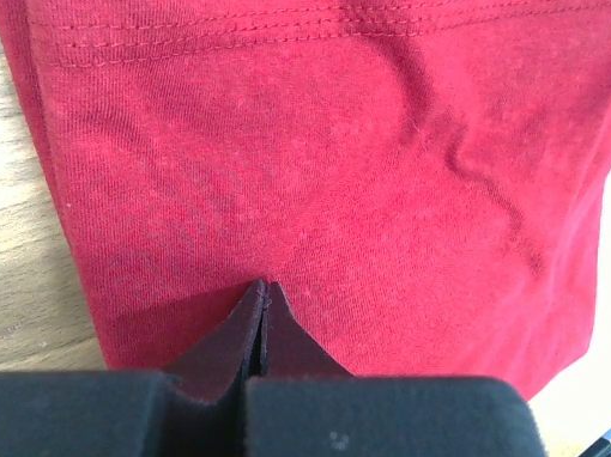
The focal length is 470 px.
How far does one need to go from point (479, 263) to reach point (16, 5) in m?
0.19

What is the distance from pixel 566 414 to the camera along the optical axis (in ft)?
1.06

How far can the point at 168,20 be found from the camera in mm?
111

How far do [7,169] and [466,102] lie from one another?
0.489 ft

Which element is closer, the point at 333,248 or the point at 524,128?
the point at 333,248

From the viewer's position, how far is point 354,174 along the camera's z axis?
0.515 ft

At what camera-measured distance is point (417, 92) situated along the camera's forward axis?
160 millimetres

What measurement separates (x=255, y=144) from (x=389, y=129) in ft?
0.17

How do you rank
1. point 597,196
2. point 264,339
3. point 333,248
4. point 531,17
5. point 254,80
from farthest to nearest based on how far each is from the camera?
point 597,196 → point 531,17 → point 333,248 → point 254,80 → point 264,339

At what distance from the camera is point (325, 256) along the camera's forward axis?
0.518ft

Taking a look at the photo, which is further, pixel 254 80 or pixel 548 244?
pixel 548 244

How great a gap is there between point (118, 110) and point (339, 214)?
0.08m

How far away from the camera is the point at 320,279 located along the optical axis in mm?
160

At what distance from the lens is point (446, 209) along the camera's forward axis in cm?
18.7

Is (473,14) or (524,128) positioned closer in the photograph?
(473,14)

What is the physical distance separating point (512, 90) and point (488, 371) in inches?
5.47

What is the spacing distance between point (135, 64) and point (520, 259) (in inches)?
7.45

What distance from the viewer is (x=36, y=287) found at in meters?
0.12

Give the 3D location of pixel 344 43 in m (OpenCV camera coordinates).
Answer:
(0.012, -0.056, 0.143)

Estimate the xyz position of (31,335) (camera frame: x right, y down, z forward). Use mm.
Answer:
(-72, 28, 119)

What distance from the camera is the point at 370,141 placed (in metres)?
0.16

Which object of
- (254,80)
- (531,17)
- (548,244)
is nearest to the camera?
(254,80)

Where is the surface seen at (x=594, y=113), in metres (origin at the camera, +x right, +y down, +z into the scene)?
(0.131, -0.052, 0.217)
